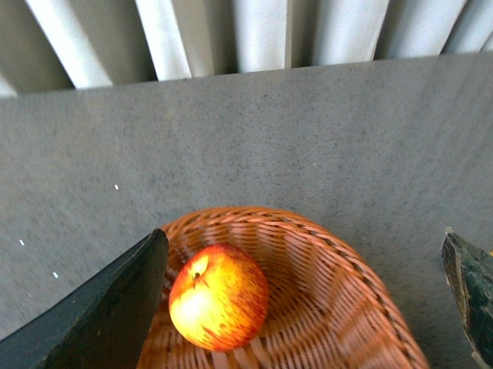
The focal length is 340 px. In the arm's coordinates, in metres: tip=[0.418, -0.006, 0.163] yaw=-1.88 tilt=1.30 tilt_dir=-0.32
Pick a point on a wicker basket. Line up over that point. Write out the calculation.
Wicker basket: pixel (334, 317)
Spot straight below the gripper: below the image
Gap right in the image ~ 0.051 m
Gap up in the image ~ 0.054 m
Image right, in the arm's axes = (cos(yaw), sin(yaw)) = (cos(-1.88), sin(-1.88)) = (-0.304, -0.953)
Image up, in the arm's axes = (-sin(yaw), cos(yaw)) = (0.953, -0.304)
Move = gap right * image right + gap up * image up = 0.051 * (-0.304, -0.953) + 0.054 * (0.953, -0.304) = (0.036, -0.065) m
Target = tip + move = (0.418, -0.006) + (0.036, -0.065) = (0.454, -0.071) m
Distance to move = sqrt(0.036**2 + (-0.065)**2) = 0.074 m
Lined up before moving (within 0.02 m)? 0.074 >= 0.02, so no
